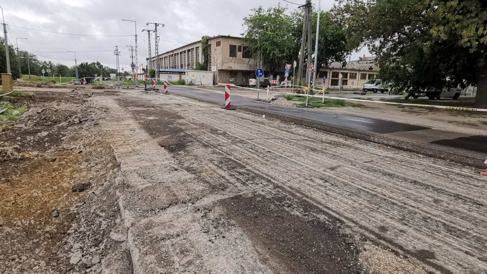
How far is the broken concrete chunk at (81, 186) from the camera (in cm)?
433.2
